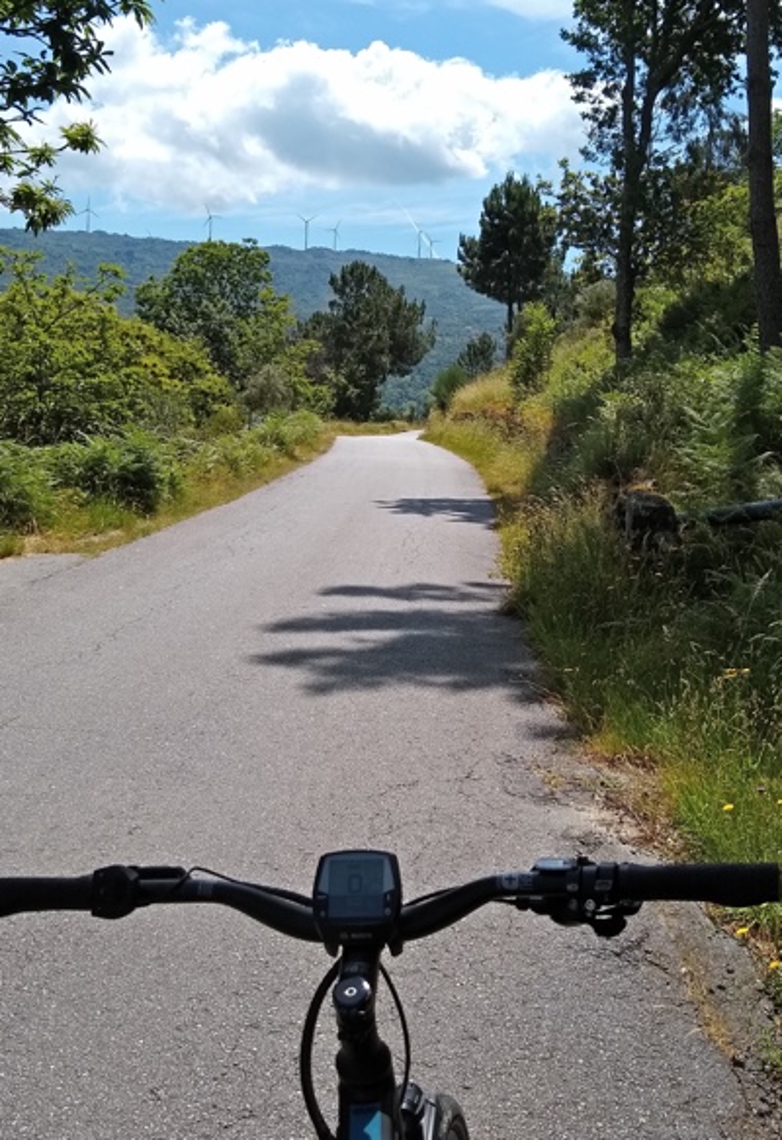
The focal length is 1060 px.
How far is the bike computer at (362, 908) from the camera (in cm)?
131.2
